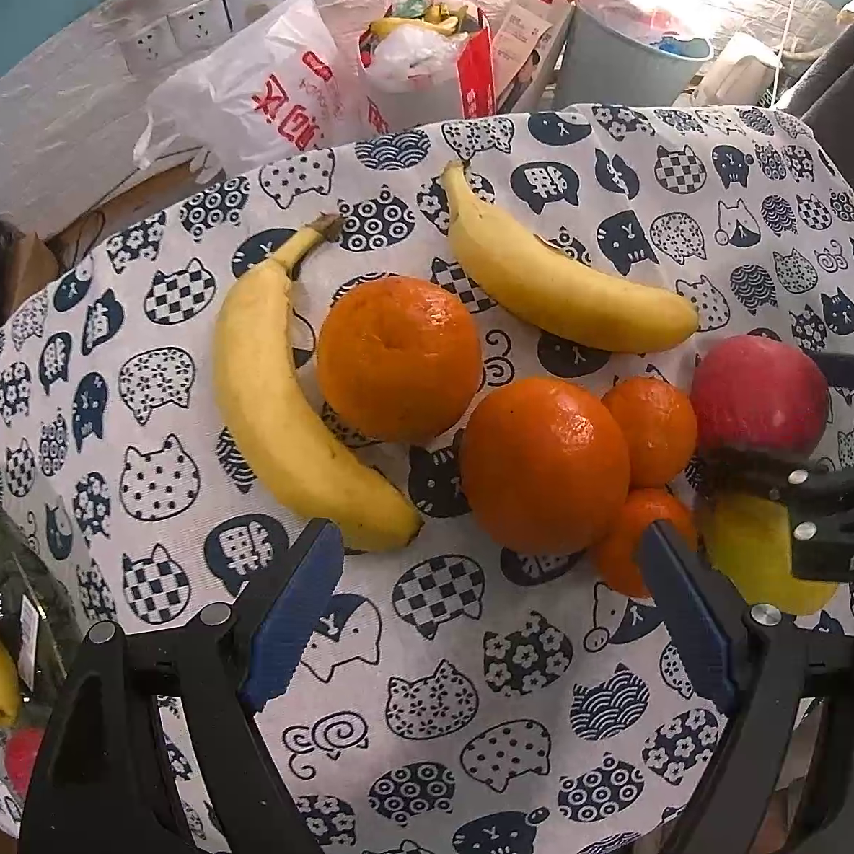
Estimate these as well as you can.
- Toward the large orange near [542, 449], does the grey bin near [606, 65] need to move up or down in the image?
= down
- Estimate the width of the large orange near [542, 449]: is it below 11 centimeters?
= Yes
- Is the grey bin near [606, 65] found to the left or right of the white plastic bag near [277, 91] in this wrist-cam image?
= right
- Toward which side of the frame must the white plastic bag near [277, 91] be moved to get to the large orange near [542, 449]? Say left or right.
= right
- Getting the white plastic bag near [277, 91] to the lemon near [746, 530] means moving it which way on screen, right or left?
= right
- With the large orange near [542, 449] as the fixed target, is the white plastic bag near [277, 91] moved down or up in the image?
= down
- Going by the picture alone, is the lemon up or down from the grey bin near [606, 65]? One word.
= down
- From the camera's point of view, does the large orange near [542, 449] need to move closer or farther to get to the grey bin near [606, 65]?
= farther
